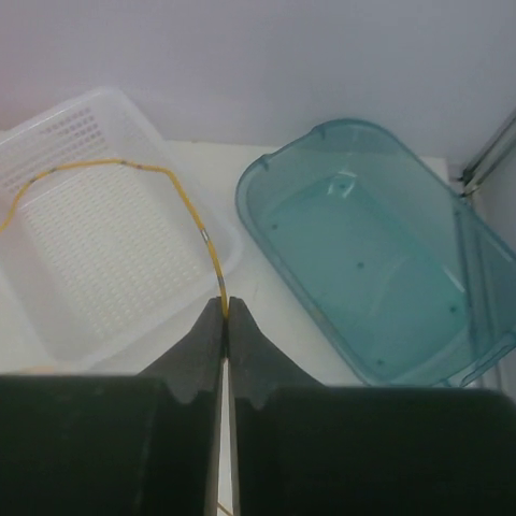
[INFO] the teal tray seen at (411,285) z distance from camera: 0.583 meters
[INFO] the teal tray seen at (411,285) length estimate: 0.370 meters
